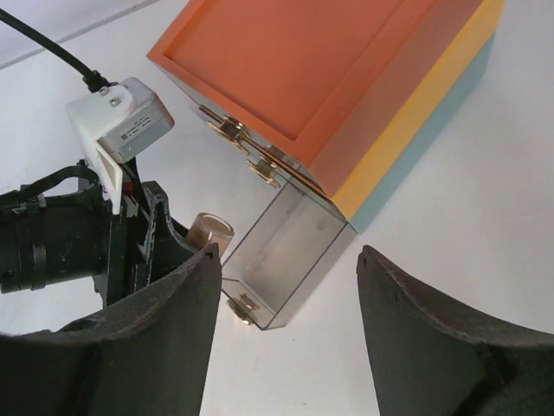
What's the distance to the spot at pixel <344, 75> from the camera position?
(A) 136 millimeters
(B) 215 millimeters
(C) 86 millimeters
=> (B)
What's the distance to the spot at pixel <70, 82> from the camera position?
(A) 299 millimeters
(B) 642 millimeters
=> (B)
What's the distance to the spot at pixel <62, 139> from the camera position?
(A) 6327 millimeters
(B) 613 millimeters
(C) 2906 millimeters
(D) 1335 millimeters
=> (B)
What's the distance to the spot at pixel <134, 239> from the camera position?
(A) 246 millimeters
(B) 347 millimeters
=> (A)
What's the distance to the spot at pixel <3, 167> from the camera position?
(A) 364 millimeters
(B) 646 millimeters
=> (B)
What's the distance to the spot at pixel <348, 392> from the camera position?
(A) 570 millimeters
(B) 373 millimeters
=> (B)
